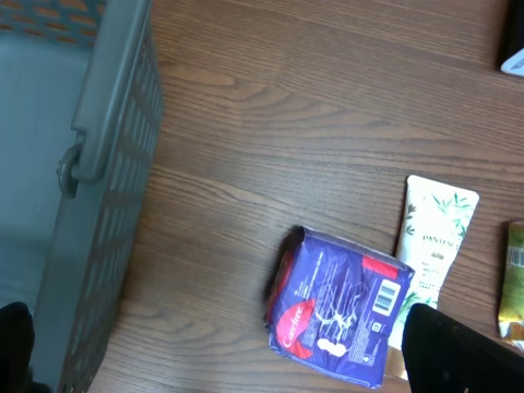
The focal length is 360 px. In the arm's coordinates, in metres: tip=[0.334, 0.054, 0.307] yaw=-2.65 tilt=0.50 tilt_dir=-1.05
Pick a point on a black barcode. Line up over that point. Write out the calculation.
Black barcode: pixel (520, 255)
Where the gripper would land: (215, 240)
Error right in the picture ≈ 0.325 m
Error up in the picture ≈ -0.010 m
Picture right, in the arm's axes = (cos(yaw), sin(yaw)) = (cos(-2.65), sin(-2.65)) = (-0.882, -0.472)
Picture up, in the arm's axes = (-sin(yaw), cos(yaw)) = (0.472, -0.882)
Move = error right * picture right + error up * picture up = 0.325 * (-0.882, -0.472) + (-0.010) * (0.472, -0.882) = (-0.291, -0.145) m
New position = tip + move = (0.334, 0.054) + (-0.291, -0.145) = (0.043, -0.091) m
Distance to move = sqrt((-0.291)^2 + (-0.145)^2) = 0.325 m
Lined up before moving (within 0.02 m)? 0.325 >= 0.02, so no
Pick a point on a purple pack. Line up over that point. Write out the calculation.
Purple pack: pixel (343, 283)
Where the gripper would land: (215, 240)
Error right in the picture ≈ 0.126 m
Error up in the picture ≈ -0.036 m
Picture right, in the arm's axes = (cos(yaw), sin(yaw)) = (cos(-2.65), sin(-2.65)) = (-0.882, -0.472)
Picture up, in the arm's axes = (-sin(yaw), cos(yaw)) = (0.472, -0.882)
Move = error right * picture right + error up * picture up = 0.126 * (-0.882, -0.472) + (-0.036) * (0.472, -0.882) = (-0.128, -0.028) m
New position = tip + move = (0.334, 0.054) + (-0.128, -0.028) = (0.206, 0.026) m
Distance to move = sqrt((-0.128)^2 + (-0.028)^2) = 0.131 m
Lined up before moving (within 0.02 m)? 0.131 >= 0.02, so no
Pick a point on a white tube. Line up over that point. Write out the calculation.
White tube: pixel (440, 206)
Where the gripper would land: (215, 240)
Error right in the picture ≈ 0.245 m
Error up in the picture ≈ 0.041 m
Picture right, in the arm's axes = (cos(yaw), sin(yaw)) = (cos(-2.65), sin(-2.65)) = (-0.882, -0.472)
Picture up, in the arm's axes = (-sin(yaw), cos(yaw)) = (0.472, -0.882)
Move = error right * picture right + error up * picture up = 0.245 * (-0.882, -0.472) + 0.041 * (0.472, -0.882) = (-0.197, -0.152) m
New position = tip + move = (0.334, 0.054) + (-0.197, -0.152) = (0.137, -0.098) m
Distance to move = sqrt((-0.197)^2 + (-0.152)^2) = 0.249 m
Lined up before moving (within 0.02 m)? 0.249 >= 0.02, so no
